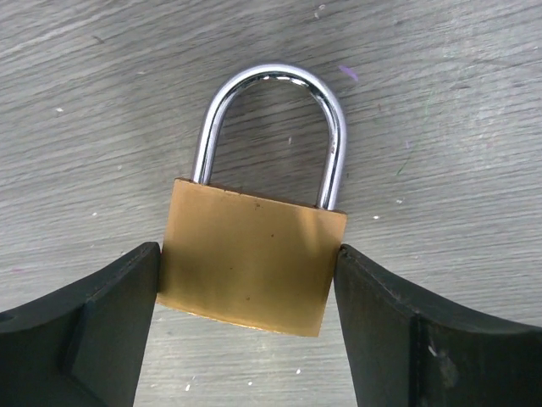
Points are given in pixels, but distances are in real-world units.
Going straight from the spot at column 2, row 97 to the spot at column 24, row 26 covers thirty-six millimetres.
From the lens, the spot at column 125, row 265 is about one hundred twelve millimetres away.
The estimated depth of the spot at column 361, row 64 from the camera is one hundred thirty-five millimetres.
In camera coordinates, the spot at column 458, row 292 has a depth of one hundred seventy-six millimetres.
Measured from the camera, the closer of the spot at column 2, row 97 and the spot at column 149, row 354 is the spot at column 2, row 97.
